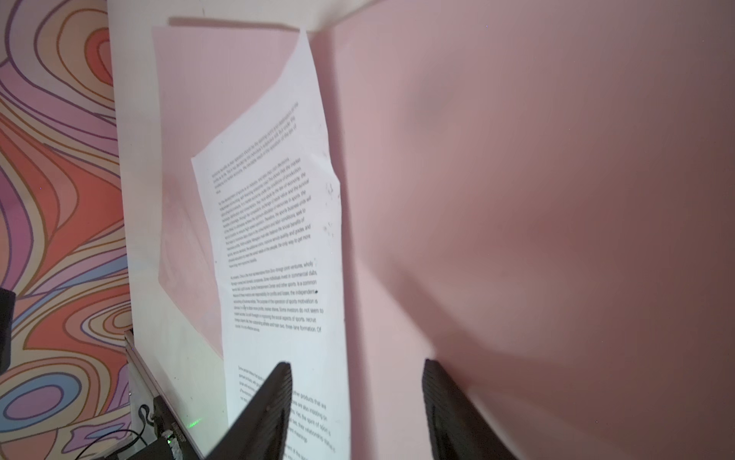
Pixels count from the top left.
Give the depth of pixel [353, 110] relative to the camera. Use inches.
About 5.6 in from the camera.

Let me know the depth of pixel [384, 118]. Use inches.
About 5.2 in.

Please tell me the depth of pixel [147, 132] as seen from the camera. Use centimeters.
Close to 37.6 cm.

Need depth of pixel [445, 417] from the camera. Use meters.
It's roughly 0.075 m from the lens.

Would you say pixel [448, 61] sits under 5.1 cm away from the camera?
No

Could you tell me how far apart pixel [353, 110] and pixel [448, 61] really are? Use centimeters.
approx 5.2 cm

